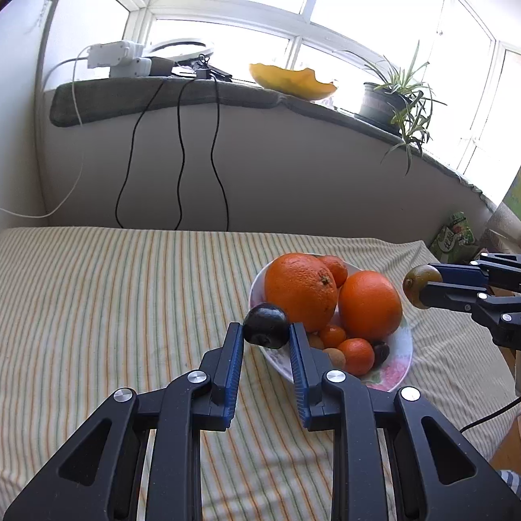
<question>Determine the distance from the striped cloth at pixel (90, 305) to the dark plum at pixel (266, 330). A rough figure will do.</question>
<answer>19 centimeters</answer>
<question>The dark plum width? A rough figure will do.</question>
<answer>2 centimeters</answer>
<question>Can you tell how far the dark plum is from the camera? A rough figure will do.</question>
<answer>11 centimeters</answer>
